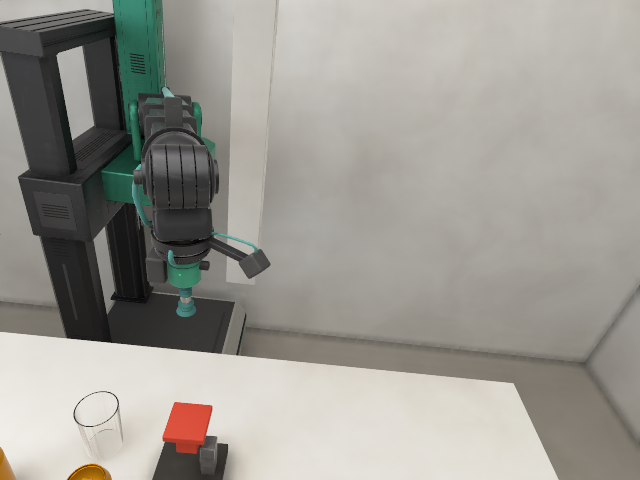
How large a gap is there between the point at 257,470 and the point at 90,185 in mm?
786

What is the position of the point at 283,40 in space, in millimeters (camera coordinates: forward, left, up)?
(1317, 116, 633)

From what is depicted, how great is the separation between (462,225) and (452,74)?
0.60 metres

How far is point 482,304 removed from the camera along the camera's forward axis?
1912mm

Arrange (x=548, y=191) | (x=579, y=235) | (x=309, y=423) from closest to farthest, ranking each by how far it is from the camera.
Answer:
(x=309, y=423)
(x=548, y=191)
(x=579, y=235)

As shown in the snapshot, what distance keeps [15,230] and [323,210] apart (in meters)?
1.27

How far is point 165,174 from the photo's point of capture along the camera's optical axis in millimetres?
407

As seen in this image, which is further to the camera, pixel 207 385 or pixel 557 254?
pixel 557 254

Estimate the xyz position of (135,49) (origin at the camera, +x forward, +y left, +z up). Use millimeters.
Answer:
(1175, 522, 539)

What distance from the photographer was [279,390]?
879 millimetres

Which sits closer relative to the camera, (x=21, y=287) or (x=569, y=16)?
(x=569, y=16)

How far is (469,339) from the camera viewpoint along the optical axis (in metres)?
2.04

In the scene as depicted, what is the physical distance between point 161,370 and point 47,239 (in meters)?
0.54

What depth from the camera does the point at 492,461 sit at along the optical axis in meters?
0.81

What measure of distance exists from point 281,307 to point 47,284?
1049mm

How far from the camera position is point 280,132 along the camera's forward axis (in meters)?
1.48

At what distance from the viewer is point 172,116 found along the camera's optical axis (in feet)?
1.75

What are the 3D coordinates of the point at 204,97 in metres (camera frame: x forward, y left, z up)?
(1.413, 0.393, 0.485)

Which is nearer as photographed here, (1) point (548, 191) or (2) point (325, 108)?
(2) point (325, 108)

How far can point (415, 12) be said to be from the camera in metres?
1.27

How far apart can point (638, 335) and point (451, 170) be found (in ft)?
3.83

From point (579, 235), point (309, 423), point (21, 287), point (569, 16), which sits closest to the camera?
point (309, 423)

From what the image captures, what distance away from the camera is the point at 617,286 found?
1853 mm
